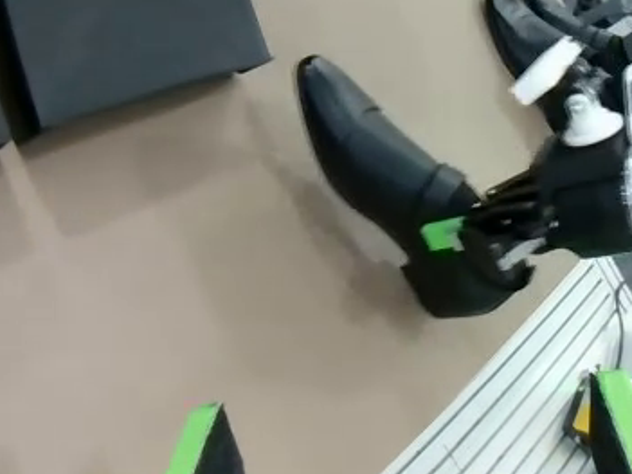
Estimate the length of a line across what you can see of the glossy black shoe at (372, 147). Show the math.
Actual size: about 26.5 cm
Endpoints: (306, 60), (494, 308)
Size in pixels = sqrt((494 - 306)^2 + (308 - 60)^2) = 311 px
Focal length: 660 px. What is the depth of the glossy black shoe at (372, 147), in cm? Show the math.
Depth = focal length * actual size / size in pixels = 660 * 26.5 / 311 = 56.2 cm
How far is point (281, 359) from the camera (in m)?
0.522
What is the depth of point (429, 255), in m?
0.545
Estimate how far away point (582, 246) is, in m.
0.441
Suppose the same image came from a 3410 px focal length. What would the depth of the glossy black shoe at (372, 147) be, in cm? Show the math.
Depth = focal length * actual size / size in pixels = 3410 * 26.5 / 311 = 290.6 cm
